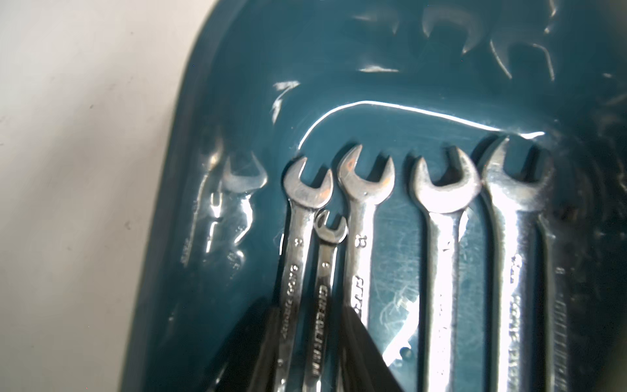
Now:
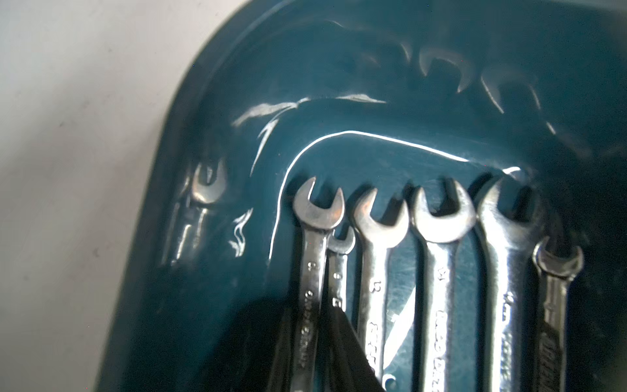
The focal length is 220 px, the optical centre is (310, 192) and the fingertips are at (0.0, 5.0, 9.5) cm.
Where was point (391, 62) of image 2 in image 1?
[396, 29]
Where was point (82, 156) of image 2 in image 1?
[111, 136]
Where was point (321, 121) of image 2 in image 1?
[333, 93]
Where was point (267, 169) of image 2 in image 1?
[281, 143]
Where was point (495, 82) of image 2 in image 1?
[505, 43]
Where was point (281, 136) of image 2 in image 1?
[291, 111]
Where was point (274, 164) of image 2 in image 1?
[287, 138]
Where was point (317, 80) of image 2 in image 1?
[321, 52]
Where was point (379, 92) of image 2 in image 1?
[387, 61]
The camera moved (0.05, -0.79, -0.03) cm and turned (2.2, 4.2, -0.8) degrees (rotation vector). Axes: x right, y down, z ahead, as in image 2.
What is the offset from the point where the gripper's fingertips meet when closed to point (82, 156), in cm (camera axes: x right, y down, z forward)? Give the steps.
Match in image 1: (111, 136)
Lens distortion: small
Corrected for the turn = (111, 136) rotated by (-2.2, -4.2, 0.8) degrees = (83, 138)
Parallax in y = 138 − 156 = -18 px
Pixels from centre = 138 − 192 = -54 px
Depth = (focal length × move down − pixels from centre × move ahead) / parallax = (220 × (-0.79) − (-54) × (-0.03)) / (-18) = (-173.8 − 1.62) / (-18) = -175.42 / (-18) = 9.7 cm
Right of the camera = (x − centre x) × depth / focal length = (82 − 310) × 9.7 / 220 = -10.1 cm
Down from the camera = (y − centre y) × depth / focal length = (156 − 192) × 9.7 / 220 = -1.6 cm
Offset = (right, down, depth) − fingertips = (-10.1, -1.6, 9.7) − (0.0, 5.0, 9.5) = (-10.1, -6.6, 0.2) cm
Would closing now pinch that exact spot? no
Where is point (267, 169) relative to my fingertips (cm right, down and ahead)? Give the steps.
Match in image 1: (281, 143)
Lens distortion: small, but non-square pixels can throw off triangulation
Depth by eye ≈ 8.8 cm
Right of the camera = (x − centre x) × depth / focal length = (267 − 310) × 8.8 / 220 = -1.7 cm
Down from the camera = (y − centre y) × depth / focal length = (169 − 192) × 8.8 / 220 = -0.9 cm
Offset = (right, down, depth) − fingertips = (-1.7, -0.9, 8.8) − (0.0, 5.0, 9.5) = (-1.7, -5.9, -0.7) cm
Would closing now pinch that exact spot? no
